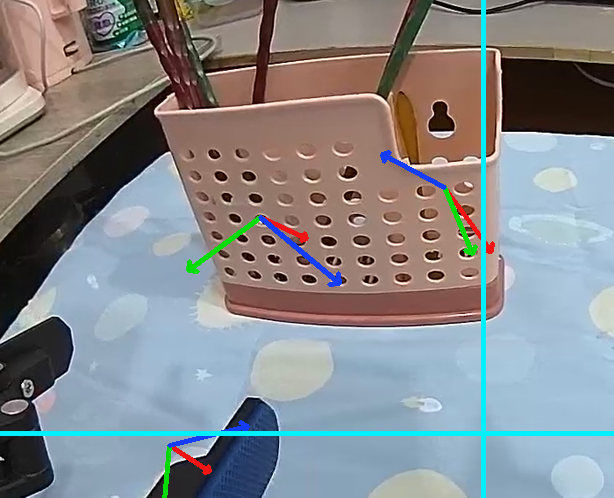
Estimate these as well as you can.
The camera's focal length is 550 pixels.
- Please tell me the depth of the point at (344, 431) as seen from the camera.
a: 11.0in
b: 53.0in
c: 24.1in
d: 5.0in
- a
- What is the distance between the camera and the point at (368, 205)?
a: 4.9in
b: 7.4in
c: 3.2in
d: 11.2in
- d
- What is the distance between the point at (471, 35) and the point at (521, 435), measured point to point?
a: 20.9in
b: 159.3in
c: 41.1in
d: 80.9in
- a
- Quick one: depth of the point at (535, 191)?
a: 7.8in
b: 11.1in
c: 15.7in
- c
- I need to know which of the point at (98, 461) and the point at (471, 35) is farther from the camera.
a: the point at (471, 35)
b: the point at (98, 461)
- a
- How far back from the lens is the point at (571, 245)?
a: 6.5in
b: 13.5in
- b
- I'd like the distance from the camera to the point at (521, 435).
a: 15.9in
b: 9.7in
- b
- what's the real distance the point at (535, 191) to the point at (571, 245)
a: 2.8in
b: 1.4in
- a
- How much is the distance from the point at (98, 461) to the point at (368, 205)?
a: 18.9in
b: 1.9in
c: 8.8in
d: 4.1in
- c
